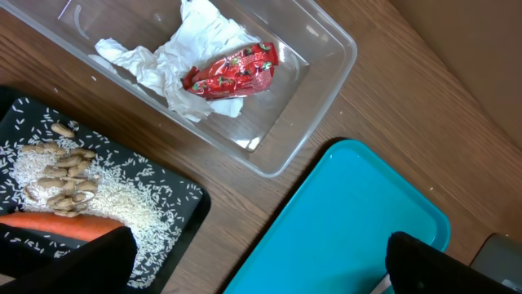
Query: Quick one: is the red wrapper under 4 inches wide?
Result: yes
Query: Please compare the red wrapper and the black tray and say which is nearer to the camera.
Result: red wrapper
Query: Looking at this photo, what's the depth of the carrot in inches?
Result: 12.6
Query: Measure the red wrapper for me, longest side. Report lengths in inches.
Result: 4.5
